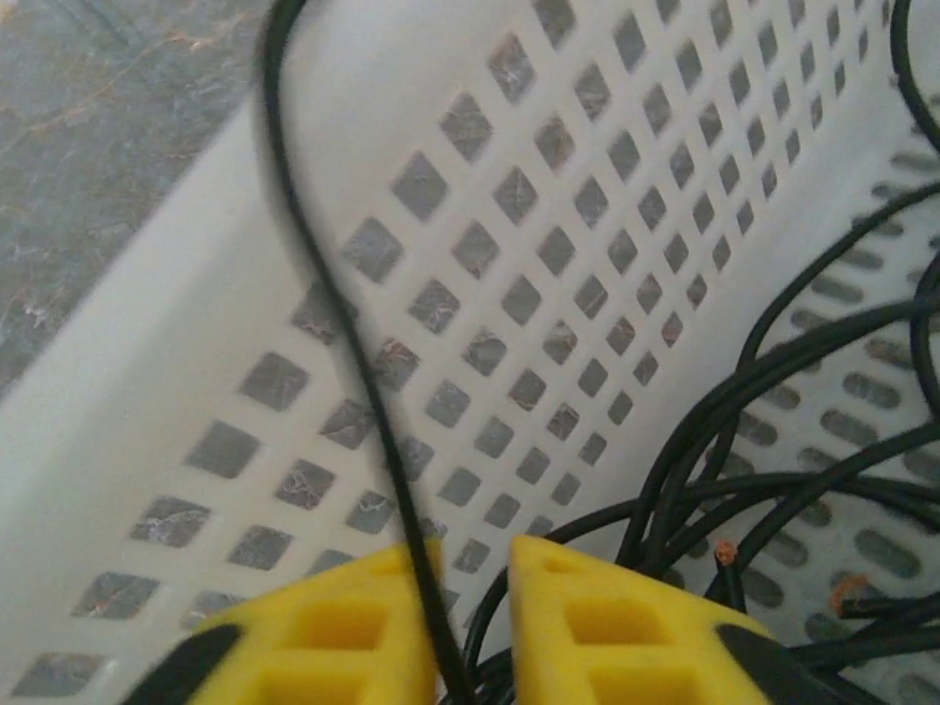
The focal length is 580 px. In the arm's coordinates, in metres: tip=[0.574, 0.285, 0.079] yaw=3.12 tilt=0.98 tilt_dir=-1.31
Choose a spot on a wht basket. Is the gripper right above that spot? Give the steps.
Wht basket: at (569, 190)
Spot straight below the gripper: (511, 573)
Error right in the picture ≈ 0.025 m
Error up in the picture ≈ 0.053 m
Picture right, in the arm's axes = (cos(yaw), sin(yaw)) = (cos(3.12), sin(3.12)) = (-1.000, 0.022)
Picture up, in the arm's axes = (-sin(yaw), cos(yaw)) = (-0.022, -1.000)
Move = error right · picture right + error up · picture up = 0.025 · (-1.000, 0.022) + 0.053 · (-0.022, -1.000) = (-0.026, -0.052) m
Target = tip + move = (0.574, 0.285) + (-0.026, -0.052) = (0.548, 0.233) m
Length of the move = √((-0.026)² + (-0.052)²) = 0.058 m
Lined up (within 0.02 m)? 0.058 ≥ 0.02, so no
